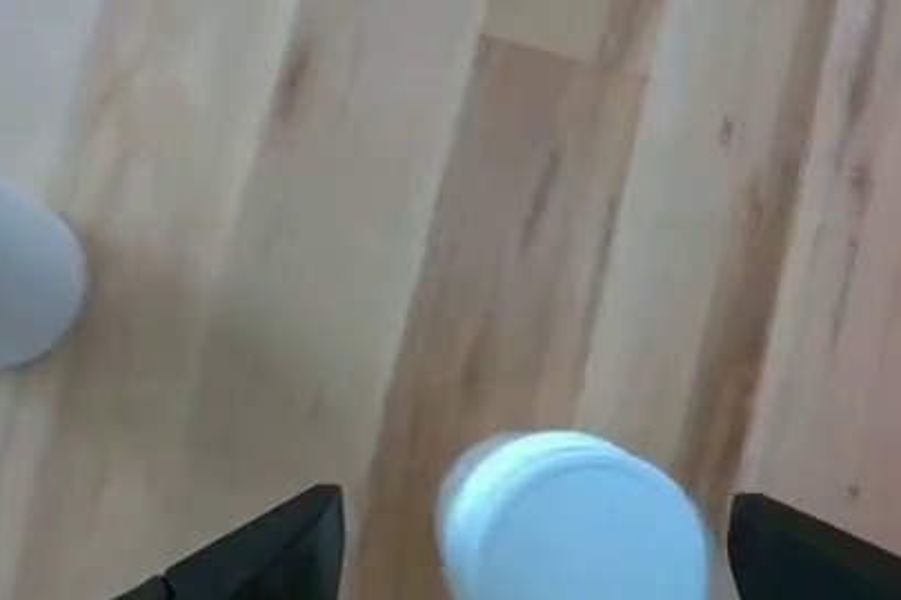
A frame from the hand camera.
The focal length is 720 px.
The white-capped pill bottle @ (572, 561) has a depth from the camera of 10.1 cm.
